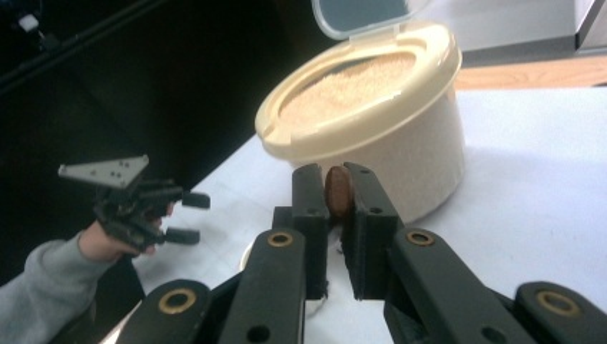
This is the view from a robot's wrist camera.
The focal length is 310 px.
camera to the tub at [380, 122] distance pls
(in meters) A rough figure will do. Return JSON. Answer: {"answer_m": 0.22}
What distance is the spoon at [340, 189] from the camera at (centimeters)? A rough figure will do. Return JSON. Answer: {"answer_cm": 9}
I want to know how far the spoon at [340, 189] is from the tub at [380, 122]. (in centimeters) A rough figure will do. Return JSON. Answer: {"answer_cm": 14}
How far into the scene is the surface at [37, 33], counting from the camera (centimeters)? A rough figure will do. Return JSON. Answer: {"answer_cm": 94}
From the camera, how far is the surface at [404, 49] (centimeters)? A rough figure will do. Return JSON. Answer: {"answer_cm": 29}
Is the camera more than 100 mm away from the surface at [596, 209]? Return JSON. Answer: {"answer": true}
